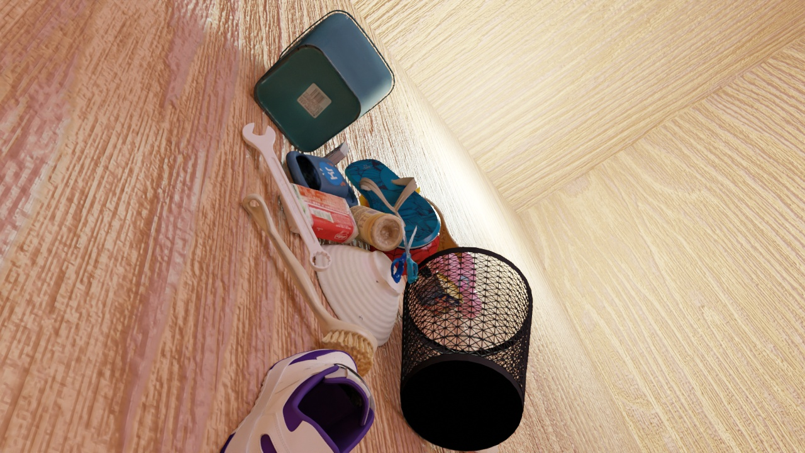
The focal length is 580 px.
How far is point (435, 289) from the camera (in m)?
1.123
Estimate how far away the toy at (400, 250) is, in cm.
106.3
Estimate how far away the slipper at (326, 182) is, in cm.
97.3
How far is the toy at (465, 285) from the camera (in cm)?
128.9
